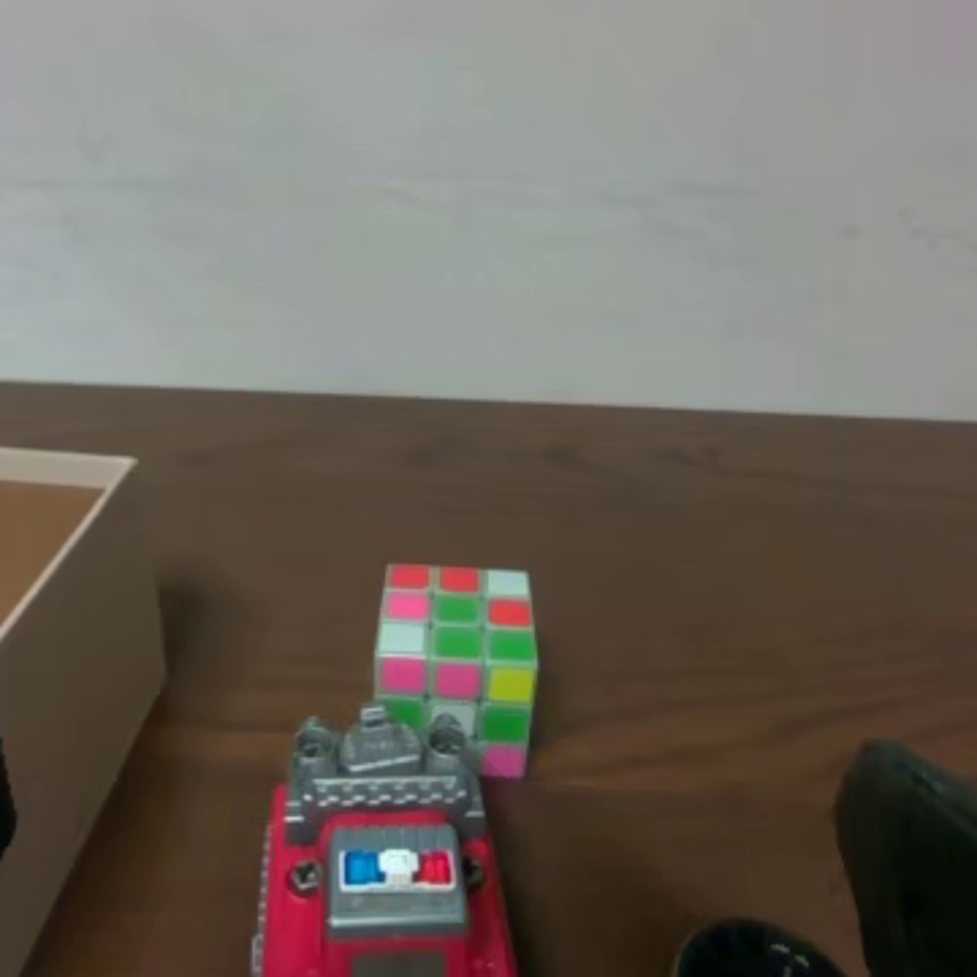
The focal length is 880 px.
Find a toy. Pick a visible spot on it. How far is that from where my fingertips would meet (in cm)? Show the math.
Where the fingertips would meet: at (410, 808), depth ≈ 9.5 cm
Toy: at (454, 652), depth ≈ 29.8 cm
Ahead = object depth - fingertip depth = 29.8 - 9.5 = 20.3 cm
Right of the fingertips ≈ 1.4 cm
Down from the fingertips ≈ 2.2 cm
Straight-line distance = √(ahead² + right² + down²) = √(20.3² + 1.4² + 2.2²) = 20.5 cm
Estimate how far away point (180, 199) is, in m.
0.55
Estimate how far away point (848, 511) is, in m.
0.51
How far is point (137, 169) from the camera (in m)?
0.54
